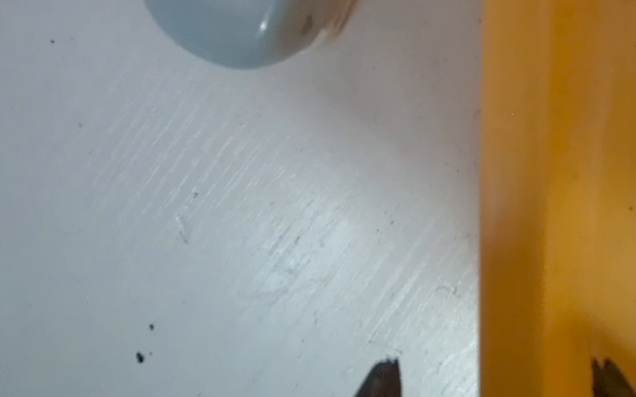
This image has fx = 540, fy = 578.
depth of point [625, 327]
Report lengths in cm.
13cm.
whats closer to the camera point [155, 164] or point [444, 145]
Point [444, 145].
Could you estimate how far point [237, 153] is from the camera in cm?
15cm.
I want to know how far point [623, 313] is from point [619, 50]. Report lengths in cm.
6cm.
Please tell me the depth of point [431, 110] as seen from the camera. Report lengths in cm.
13cm.
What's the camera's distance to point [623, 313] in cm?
13cm.
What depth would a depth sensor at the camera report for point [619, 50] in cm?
11cm.
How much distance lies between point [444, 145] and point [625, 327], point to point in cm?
7cm.
